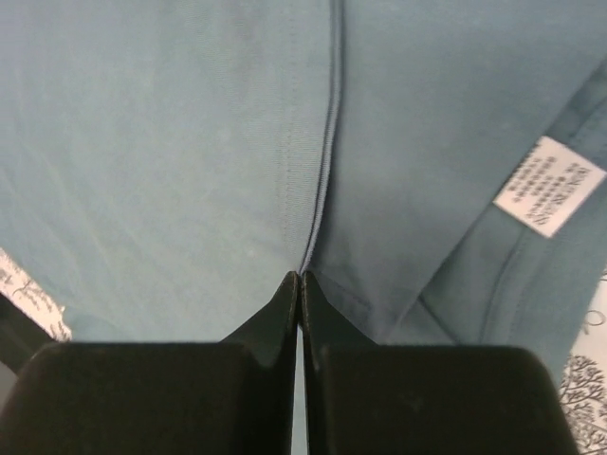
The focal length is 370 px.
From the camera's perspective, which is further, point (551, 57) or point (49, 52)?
point (49, 52)

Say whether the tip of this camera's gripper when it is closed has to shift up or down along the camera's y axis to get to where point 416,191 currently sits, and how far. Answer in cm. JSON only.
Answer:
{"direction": "up", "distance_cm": 3.4}

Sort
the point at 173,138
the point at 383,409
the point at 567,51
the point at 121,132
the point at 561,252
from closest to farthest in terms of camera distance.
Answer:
1. the point at 383,409
2. the point at 567,51
3. the point at 561,252
4. the point at 173,138
5. the point at 121,132

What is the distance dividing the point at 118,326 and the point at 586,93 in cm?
31.8

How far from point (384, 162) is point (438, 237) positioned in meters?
0.036

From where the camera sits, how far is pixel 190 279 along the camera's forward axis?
0.233 meters

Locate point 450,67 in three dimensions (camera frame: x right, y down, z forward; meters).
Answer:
(0.050, -0.056, 0.126)

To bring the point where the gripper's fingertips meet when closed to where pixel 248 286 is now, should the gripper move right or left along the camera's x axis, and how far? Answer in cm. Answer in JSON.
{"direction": "left", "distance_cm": 2.9}

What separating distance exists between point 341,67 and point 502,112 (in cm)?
6.1

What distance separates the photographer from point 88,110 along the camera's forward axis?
0.773 ft

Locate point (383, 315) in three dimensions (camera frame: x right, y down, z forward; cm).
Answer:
(3.6, 3.7, 16.7)

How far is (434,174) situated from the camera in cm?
13.7

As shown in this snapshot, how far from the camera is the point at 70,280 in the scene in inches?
12.25

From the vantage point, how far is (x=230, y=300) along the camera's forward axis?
220 millimetres

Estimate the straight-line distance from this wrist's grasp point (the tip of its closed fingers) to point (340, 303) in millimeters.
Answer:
36

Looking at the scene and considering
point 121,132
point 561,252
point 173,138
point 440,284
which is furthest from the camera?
point 121,132

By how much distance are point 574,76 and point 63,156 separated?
29.6 centimetres

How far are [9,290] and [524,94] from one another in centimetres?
47.5

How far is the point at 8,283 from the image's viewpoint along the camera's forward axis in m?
0.381

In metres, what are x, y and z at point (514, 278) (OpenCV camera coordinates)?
(0.078, 0.017, 0.138)

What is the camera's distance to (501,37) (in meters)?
0.116

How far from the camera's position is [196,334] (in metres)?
0.246

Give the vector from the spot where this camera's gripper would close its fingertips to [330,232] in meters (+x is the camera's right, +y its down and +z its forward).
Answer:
(0.013, -0.019, 0.020)

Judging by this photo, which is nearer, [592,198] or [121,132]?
[592,198]

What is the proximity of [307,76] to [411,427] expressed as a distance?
14.7 centimetres

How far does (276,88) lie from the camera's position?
16.3 centimetres

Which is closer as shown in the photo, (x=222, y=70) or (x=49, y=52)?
(x=222, y=70)
